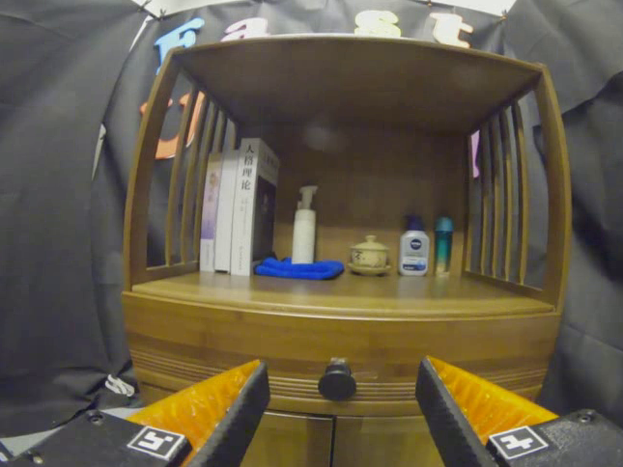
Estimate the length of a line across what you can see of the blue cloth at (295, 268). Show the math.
Physical size ≈ 14.9 cm
Opposite edges: (256, 267), (342, 271)
Size in pixels = √((342 - 256)² + (271 - 267)²) = 86 px
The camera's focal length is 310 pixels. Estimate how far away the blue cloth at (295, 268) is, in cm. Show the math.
Distance from the camera = focal length · physical size / size in pixels = 310 · 14.9 / 86 = 53.7 cm
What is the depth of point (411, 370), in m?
0.305
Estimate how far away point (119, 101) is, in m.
0.907
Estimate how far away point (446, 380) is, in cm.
12.0
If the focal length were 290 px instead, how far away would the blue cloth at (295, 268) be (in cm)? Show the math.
Distance from the camera = focal length · physical size / size in pixels = 290 · 14.9 / 86 = 50.2 cm
